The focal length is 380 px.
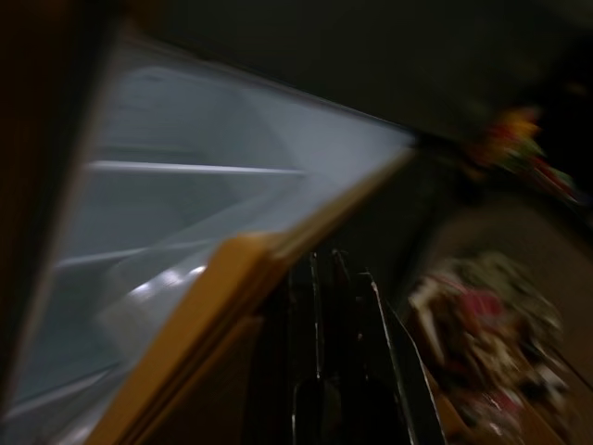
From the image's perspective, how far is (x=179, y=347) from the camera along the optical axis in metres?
0.095

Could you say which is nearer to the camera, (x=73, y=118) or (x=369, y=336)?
(x=369, y=336)

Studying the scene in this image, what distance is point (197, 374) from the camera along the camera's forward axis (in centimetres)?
10.3

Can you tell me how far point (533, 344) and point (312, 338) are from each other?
105.5cm

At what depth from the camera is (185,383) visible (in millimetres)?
102

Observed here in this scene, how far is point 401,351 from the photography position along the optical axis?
2.85 inches

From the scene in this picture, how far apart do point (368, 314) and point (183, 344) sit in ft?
0.157

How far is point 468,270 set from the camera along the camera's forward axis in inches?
39.23

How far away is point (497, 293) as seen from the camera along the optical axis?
0.956m

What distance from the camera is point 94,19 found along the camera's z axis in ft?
0.408

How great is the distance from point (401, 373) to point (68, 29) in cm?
13.9

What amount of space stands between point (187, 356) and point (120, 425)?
37 mm

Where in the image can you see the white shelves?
[184,213]

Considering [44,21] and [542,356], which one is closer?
[44,21]

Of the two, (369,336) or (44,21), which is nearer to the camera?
(369,336)

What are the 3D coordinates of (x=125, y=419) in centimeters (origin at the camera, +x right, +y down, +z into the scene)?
(-5.0, 5.7, 10.7)

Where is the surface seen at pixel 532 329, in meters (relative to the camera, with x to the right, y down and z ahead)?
(0.584, 0.273, 0.947)

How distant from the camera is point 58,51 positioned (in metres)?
0.118
